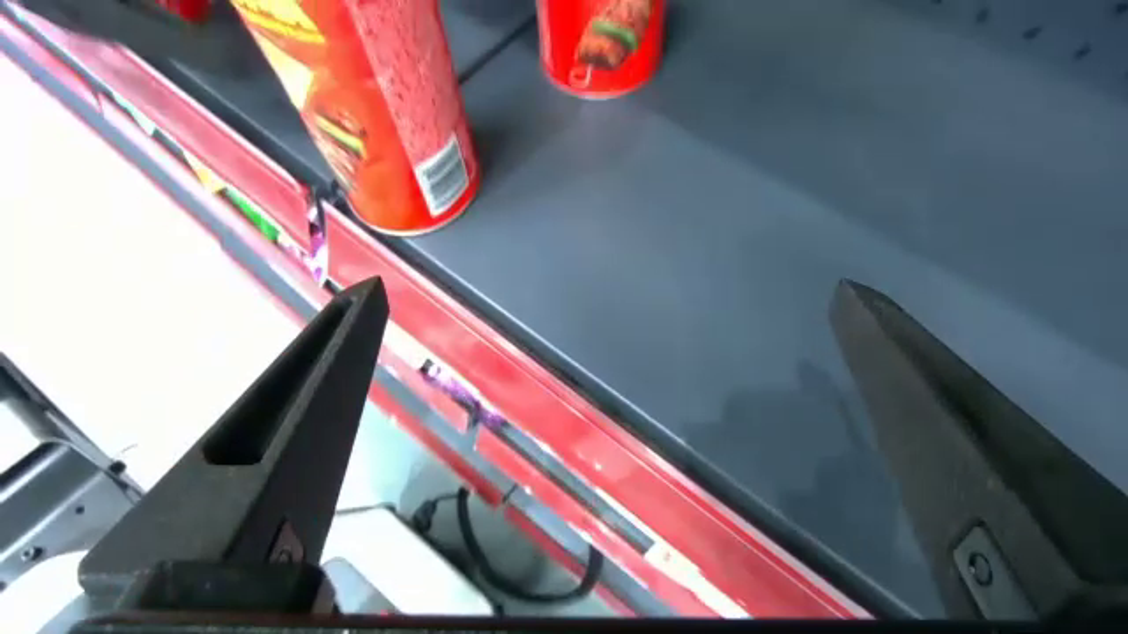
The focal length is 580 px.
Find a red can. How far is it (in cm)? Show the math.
Position in the image: (601, 34)
Opposite edges: (541, 49), (660, 49)
Size in pixels = 660 - 541 = 119 px
Actual size ≈ 6.0 cm
Depth = focal length × actual size / size in pixels = 580 × 6.0 / 119 = 29.2 cm
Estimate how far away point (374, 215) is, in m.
0.255
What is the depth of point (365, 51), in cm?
17.7
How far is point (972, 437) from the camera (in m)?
0.082
